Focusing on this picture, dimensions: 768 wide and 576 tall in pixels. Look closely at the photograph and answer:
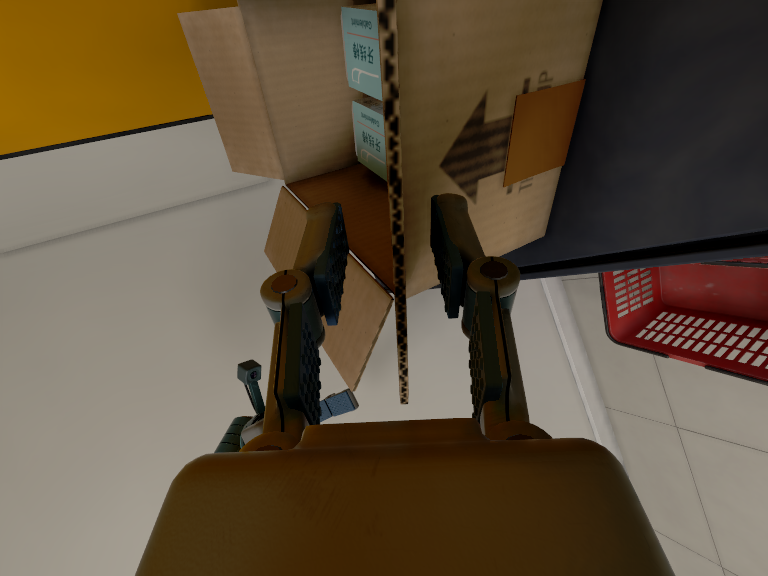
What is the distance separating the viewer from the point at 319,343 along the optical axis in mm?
117

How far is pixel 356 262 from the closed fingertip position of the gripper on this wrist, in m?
0.12

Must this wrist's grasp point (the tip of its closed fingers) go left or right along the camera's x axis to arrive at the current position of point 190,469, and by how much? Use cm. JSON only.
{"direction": "left", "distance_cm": 3.2}

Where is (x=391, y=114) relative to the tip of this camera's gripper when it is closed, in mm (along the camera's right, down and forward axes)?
(0, -23, -56)

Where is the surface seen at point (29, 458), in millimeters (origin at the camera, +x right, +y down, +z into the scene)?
(-867, 417, 858)

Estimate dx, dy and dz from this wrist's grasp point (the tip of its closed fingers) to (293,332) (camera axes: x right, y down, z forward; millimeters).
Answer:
(-25, 28, -44)

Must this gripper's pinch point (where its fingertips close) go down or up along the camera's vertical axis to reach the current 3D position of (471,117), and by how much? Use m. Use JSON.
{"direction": "up", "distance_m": 0.066}

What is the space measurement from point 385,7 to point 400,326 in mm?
87

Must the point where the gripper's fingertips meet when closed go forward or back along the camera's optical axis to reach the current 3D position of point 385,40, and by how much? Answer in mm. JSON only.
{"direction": "back", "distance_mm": 64}

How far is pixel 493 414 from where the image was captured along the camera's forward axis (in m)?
0.08

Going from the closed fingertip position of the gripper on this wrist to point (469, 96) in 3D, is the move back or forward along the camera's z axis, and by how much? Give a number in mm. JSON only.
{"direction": "forward", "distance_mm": 28}

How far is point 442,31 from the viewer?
141mm

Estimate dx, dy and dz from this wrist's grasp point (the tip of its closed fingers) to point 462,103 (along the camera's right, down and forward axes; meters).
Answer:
(0.035, -0.070, 0.028)

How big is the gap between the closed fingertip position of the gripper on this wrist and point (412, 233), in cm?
5.8

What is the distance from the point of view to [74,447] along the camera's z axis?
890 mm

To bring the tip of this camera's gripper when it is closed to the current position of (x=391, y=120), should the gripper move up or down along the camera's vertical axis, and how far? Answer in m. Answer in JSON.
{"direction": "up", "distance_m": 0.022}

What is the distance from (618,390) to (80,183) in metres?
1.85

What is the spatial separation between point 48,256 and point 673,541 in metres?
2.47

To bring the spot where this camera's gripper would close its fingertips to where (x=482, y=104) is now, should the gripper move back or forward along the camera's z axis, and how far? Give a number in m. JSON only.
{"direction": "forward", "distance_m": 0.035}

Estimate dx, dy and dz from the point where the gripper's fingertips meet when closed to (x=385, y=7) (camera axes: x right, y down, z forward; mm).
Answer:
(-1, -38, -68)
